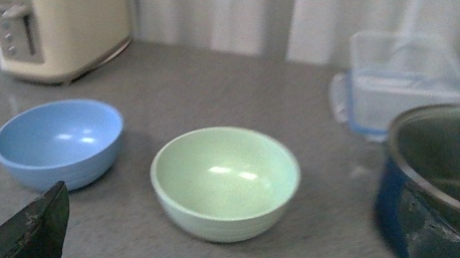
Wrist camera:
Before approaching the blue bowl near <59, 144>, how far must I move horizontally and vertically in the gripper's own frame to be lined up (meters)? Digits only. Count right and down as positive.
(-0.170, 0.216)
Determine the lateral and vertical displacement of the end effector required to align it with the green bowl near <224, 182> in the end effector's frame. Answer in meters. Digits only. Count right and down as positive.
(0.025, 0.215)
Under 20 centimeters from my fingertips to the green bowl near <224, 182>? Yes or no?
no
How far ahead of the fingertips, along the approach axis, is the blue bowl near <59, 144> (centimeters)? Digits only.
31.8
